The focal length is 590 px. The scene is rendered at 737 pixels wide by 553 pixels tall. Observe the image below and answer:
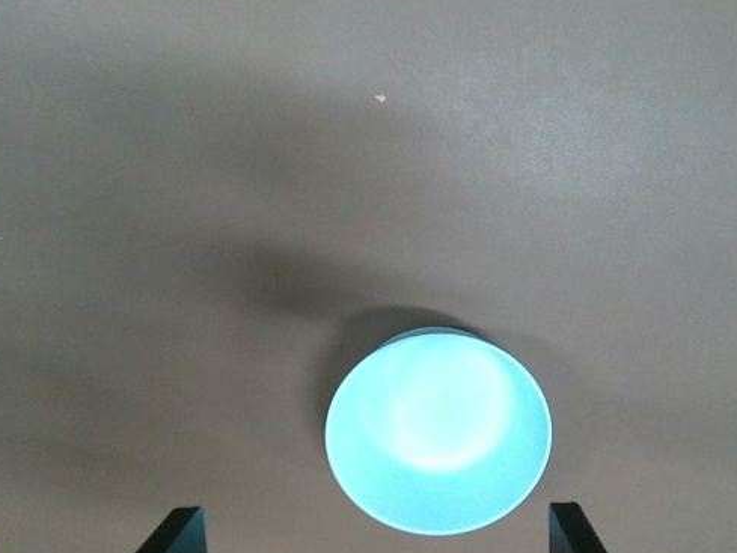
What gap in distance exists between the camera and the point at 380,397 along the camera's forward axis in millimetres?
341

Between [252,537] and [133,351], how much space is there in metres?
0.141

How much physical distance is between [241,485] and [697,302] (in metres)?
0.294

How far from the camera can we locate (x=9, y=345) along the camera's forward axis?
35.4cm

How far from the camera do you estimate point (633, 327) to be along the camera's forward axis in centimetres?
32.2

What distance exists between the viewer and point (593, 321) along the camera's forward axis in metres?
0.323

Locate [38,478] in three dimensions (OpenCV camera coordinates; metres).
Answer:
(-0.206, 0.127, 0.375)

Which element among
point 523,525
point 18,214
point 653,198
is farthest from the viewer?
point 523,525

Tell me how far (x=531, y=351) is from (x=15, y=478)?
329mm

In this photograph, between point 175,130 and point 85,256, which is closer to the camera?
point 175,130

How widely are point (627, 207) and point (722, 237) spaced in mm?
57

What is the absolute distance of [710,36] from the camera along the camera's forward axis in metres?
0.283

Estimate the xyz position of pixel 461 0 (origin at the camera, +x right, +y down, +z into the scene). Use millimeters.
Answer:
(46, -136, 290)

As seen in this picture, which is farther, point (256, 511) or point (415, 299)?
point (256, 511)

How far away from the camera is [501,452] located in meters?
0.330

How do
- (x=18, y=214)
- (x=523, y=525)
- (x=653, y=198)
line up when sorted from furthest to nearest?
(x=523, y=525) > (x=18, y=214) > (x=653, y=198)

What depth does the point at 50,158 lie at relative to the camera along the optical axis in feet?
1.068

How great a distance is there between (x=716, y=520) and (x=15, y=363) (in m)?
0.442

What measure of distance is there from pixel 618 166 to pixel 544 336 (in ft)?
0.334

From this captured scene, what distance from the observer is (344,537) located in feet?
1.214

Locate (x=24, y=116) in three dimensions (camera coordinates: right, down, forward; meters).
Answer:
(-0.178, -0.083, 0.321)

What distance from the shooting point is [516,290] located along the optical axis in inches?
12.71
